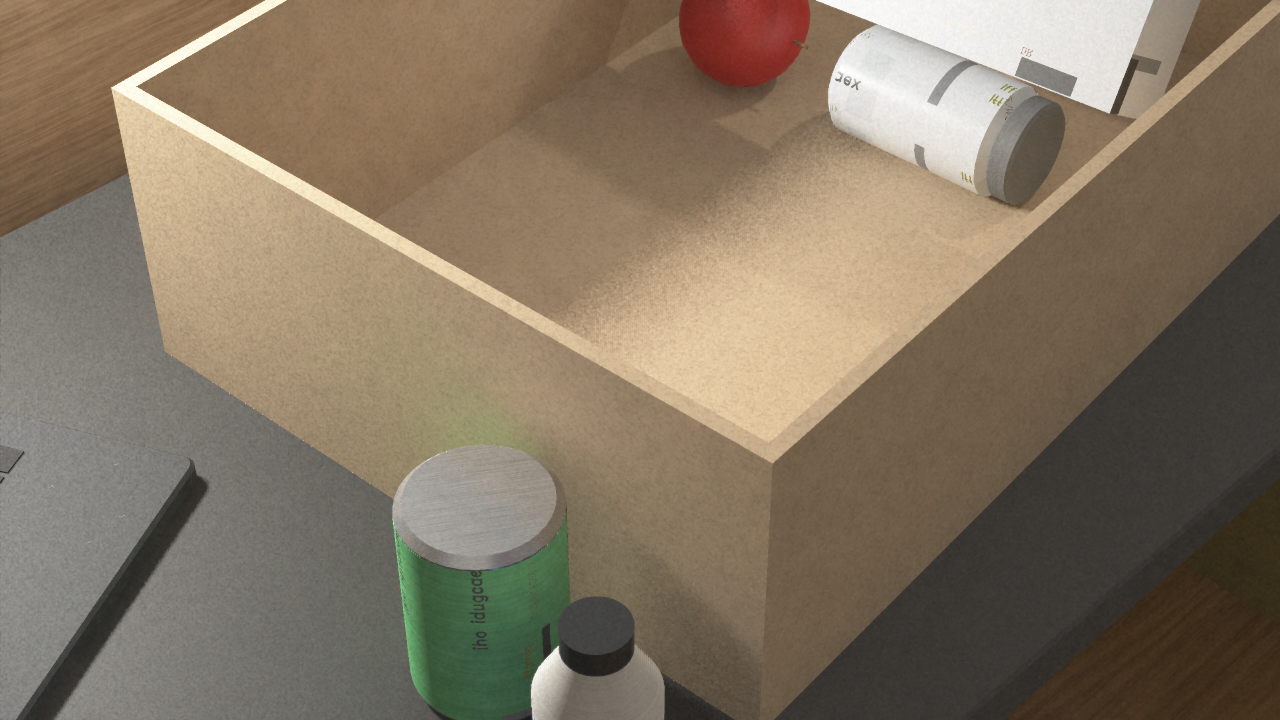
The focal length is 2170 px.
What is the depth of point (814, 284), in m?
1.189
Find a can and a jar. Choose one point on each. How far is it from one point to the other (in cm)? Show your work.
Can: pixel (481, 577), depth ~ 89.7 cm
Jar: pixel (946, 114), depth ~ 121.2 cm
Offset across the image ~ 32.9 cm
Depth offset = 121.2 - 89.7 = 31.5 cm
Distance = sqrt(offset across the image**2 + depth offset**2) = sqrt(32.9**2 + 31.5**2) = 45.5 cm
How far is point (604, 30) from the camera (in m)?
1.330
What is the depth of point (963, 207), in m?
1.239
